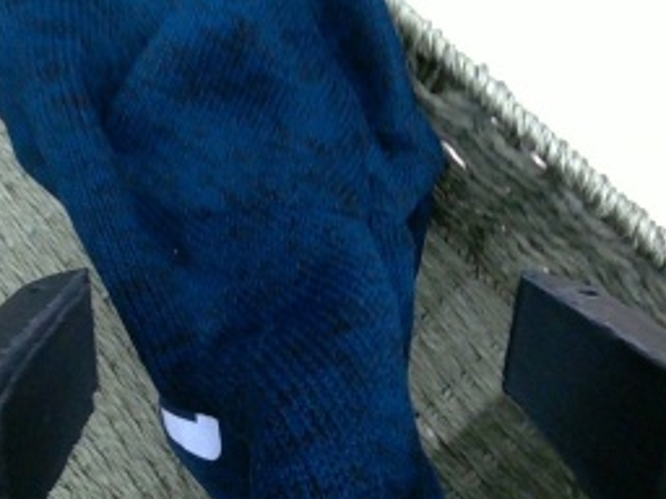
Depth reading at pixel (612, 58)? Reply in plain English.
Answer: The picture puts pixel (612, 58) at a depth of 27.7 cm.
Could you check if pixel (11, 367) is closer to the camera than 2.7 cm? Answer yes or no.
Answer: No
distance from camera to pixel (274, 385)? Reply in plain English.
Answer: Pixel (274, 385) lies at roughly 10.9 cm from the camera.
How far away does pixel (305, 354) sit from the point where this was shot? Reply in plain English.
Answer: The estimated depth of pixel (305, 354) from the camera is 11.1 cm.
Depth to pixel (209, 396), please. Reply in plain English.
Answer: Pixel (209, 396) appears at a camera distance of 11.2 cm.
